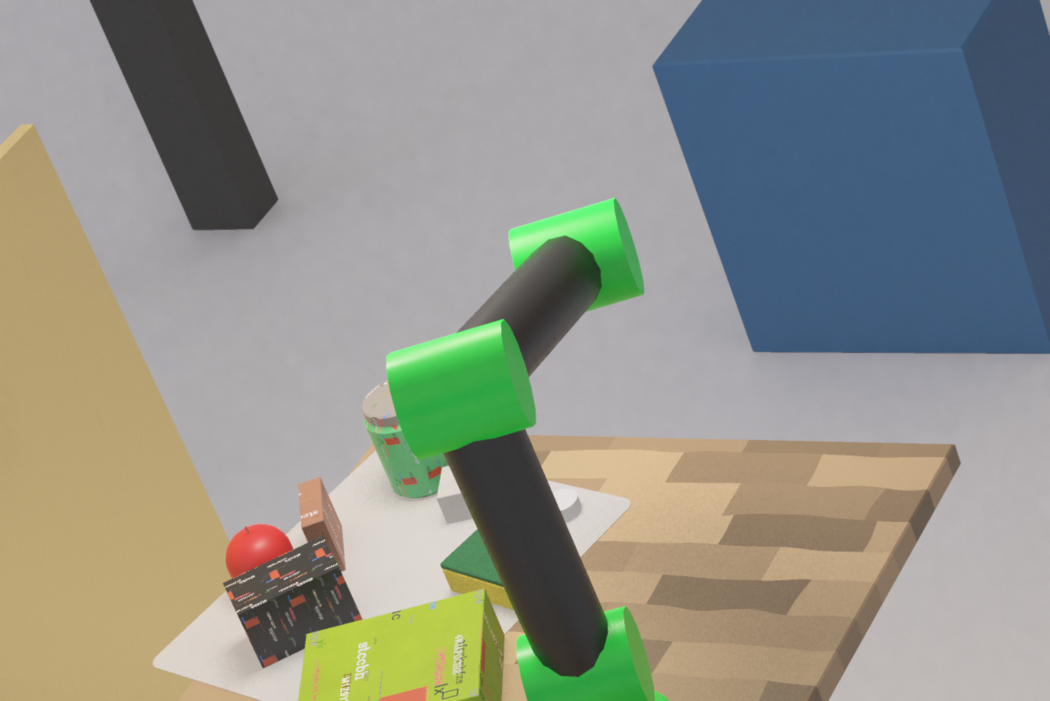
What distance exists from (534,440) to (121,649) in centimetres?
59.8

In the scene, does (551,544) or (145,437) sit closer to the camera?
(551,544)

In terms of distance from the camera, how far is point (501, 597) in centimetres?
350.0

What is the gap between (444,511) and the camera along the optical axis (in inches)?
144.42

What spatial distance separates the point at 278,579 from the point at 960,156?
1.546 metres

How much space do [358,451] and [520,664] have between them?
2.140 metres

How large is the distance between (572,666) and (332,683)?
35.3 cm

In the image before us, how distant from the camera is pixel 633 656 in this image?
10.320ft

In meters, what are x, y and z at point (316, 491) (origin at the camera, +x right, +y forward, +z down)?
(-0.231, 3.685, 0.156)

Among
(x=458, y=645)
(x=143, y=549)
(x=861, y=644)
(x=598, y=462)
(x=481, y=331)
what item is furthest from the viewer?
(x=861, y=644)

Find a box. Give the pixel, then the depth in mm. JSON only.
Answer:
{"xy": [291, 600], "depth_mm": 3538}

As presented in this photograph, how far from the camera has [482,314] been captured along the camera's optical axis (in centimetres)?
304.5

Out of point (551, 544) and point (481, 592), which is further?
point (481, 592)

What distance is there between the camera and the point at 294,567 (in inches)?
140.32

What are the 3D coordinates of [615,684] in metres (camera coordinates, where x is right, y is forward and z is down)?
(0.085, 3.138, 0.314)

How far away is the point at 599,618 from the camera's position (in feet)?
10.272

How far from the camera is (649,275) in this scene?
5.430m

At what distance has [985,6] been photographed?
15.348 feet
